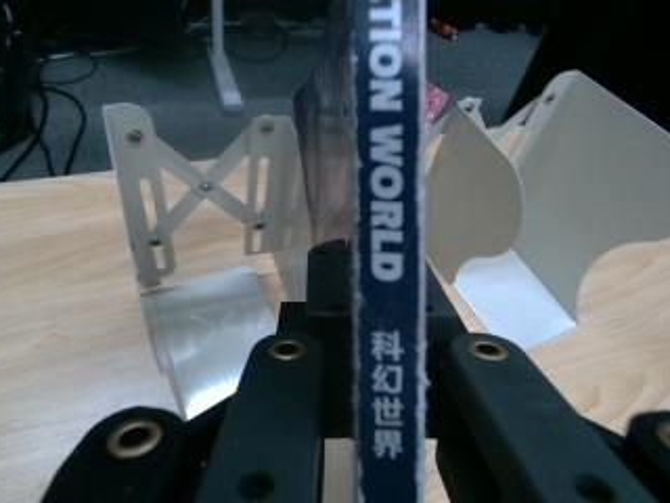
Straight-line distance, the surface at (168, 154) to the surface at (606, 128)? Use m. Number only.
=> 0.317
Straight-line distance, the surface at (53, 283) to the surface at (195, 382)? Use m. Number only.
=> 0.146
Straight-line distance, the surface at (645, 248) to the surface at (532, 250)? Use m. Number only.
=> 0.161
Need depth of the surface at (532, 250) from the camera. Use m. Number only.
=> 0.438
